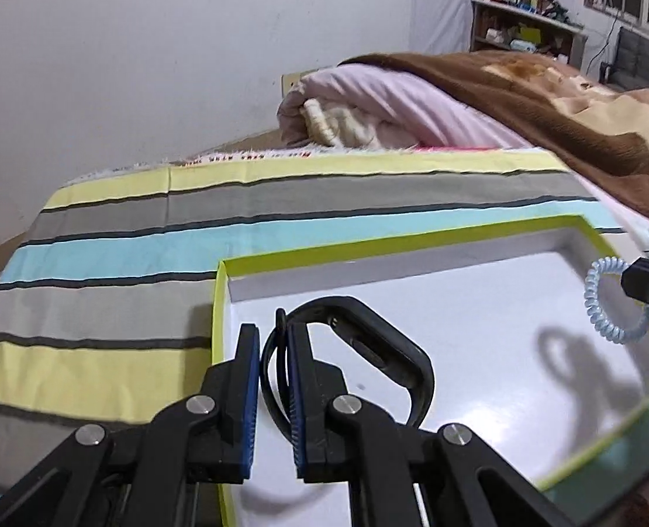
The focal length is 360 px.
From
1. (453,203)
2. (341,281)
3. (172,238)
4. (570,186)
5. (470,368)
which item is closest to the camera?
(470,368)

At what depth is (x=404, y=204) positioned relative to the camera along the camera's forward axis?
0.283m

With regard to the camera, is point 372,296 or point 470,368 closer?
point 470,368

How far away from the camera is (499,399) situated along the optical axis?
0.167 m

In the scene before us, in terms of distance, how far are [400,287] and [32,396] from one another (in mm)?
229

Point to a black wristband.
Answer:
[394, 354]

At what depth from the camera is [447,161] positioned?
1.111ft

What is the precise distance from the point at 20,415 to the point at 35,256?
0.144 metres

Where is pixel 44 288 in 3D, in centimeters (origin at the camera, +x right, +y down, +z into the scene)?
(-19.7, 2.2, 19.9)

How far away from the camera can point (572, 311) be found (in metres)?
0.208

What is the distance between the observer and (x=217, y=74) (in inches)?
41.33

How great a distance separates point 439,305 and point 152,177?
0.269 meters

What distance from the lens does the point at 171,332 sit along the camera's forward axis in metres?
0.189

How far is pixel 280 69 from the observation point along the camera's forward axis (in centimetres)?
120.0

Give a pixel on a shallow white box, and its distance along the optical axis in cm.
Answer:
[464, 305], 21.2 cm

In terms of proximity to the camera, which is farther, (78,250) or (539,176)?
(539,176)

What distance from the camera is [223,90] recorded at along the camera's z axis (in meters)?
1.101

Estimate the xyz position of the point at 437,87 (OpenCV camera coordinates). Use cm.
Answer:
(19.9, -29.0, 53.5)

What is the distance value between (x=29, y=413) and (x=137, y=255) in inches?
5.34
